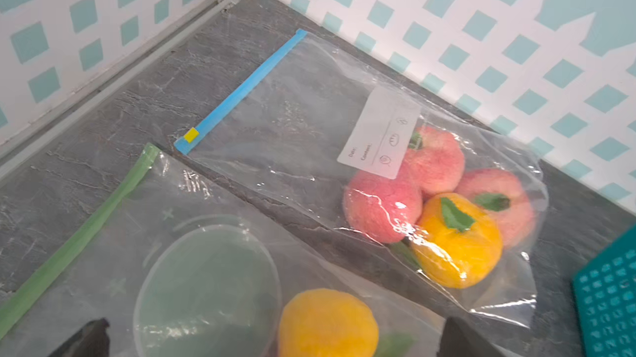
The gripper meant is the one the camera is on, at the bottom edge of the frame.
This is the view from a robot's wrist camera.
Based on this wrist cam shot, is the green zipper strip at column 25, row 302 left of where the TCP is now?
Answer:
yes
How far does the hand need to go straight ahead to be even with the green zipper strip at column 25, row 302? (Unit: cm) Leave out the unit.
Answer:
9.3
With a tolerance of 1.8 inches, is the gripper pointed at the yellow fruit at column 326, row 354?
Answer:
no
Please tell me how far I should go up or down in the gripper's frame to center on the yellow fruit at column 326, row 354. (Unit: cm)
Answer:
down: 11.0
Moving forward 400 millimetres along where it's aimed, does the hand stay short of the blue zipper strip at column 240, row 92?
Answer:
no
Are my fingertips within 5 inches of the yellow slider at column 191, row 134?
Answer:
no
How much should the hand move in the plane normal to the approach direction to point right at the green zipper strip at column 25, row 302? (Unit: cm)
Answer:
left: 16.5, down: 9.5
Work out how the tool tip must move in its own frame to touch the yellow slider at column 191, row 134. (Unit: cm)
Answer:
left: 7.9, down: 4.3, forward: 23.5
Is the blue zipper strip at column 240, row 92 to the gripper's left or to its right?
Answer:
left
